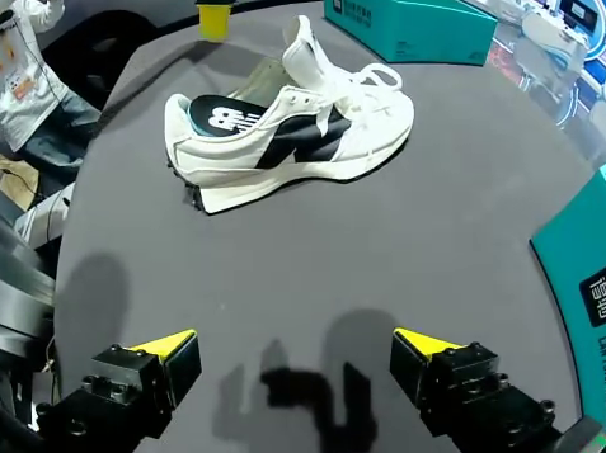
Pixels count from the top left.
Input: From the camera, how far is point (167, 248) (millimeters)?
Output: 268 millimeters
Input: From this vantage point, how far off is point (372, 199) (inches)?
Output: 11.1 inches
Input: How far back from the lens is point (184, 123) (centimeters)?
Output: 20.5 centimeters
